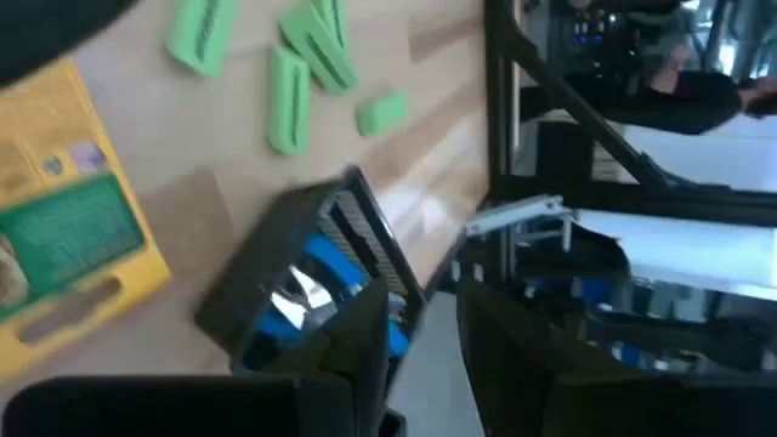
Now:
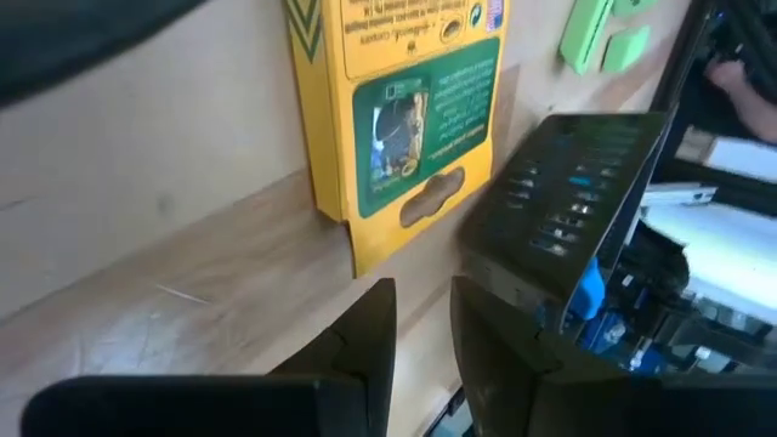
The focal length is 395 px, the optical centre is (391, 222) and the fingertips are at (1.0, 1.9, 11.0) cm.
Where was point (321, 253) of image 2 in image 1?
out of view
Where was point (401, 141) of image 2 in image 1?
out of view
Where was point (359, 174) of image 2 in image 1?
out of view
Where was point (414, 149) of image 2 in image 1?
[13, 282]
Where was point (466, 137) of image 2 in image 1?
[109, 254]
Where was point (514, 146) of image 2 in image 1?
[249, 224]
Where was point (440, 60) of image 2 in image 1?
[15, 210]
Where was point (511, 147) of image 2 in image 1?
[244, 226]
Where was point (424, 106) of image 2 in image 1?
[8, 247]
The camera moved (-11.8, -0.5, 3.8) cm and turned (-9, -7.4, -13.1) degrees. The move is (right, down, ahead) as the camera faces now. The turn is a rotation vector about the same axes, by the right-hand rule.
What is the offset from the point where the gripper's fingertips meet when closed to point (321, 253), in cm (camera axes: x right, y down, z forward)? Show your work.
Same point in image 1: out of view, so can't triangulate
Depth ≈ 10.6 cm
Right of the camera = (x - centre x) * depth / focal length = (321 - 391) * 10.6 / 395 = -1.9 cm
Down from the camera = (y - centre y) * depth / focal length = (253 - 222) * 10.6 / 395 = 0.8 cm
Offset = (right, down, depth) - fingertips = (-1.9, 0.8, 10.6) - (1.0, 1.9, 11.0) = (-2.9, -1.1, -0.4) cm
If I closed now, would that point be between the fingertips? maybe
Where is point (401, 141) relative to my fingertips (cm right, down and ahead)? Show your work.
Same point in image 1: out of view, so can't triangulate
Depth ≈ 10.0 cm
Right of the camera = (x - centre x) * depth / focal length = (401 - 391) * 10.0 / 395 = 0.3 cm
Down from the camera = (y - centre y) * depth / focal length = (141 - 222) * 10.0 / 395 = -2.1 cm
Offset = (right, down, depth) - fingertips = (0.3, -2.1, 10.0) - (1.0, 1.9, 11.0) = (-0.7, -4.0, -1.0) cm
If I closed now, would that point be between the fingertips? no
